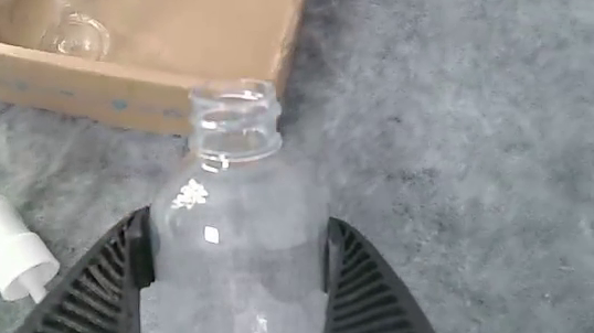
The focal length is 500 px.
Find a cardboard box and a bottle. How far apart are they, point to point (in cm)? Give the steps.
Cardboard box: at (212, 11), depth ≈ 26.1 cm
Bottle: at (239, 218), depth ≈ 12.0 cm
Gap across the image ≈ 9.1 cm
Depth gap = 26.1 − 12.0 = 14.1 cm
Total distance = √(gap across the image² + depth gap²) = √(9.1² + 14.1²) = 16.8 cm
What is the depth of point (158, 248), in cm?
12.6
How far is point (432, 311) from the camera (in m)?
0.19
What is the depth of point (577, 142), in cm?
21.1
